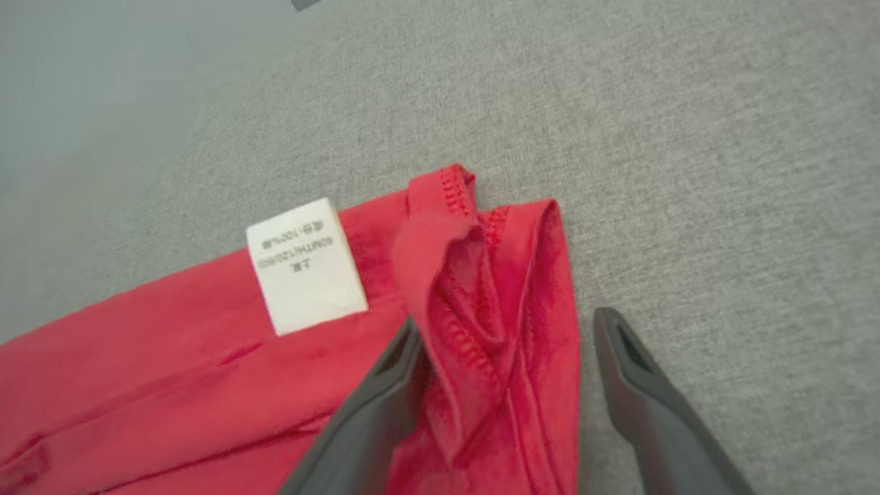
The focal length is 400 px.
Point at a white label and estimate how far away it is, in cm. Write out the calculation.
Pixel: (307, 264)
Edges: (287, 211), (322, 321)
Size in pixels = √((322 - 287)² + (321 - 211)²) = 115 px
Physical size ≈ 3.4 cm
Distance = focal length × physical size / size in pixels = 400 × 3.4 / 115 = 11.8 cm
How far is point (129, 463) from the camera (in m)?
0.119
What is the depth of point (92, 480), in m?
0.122
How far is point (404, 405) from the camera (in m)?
0.083
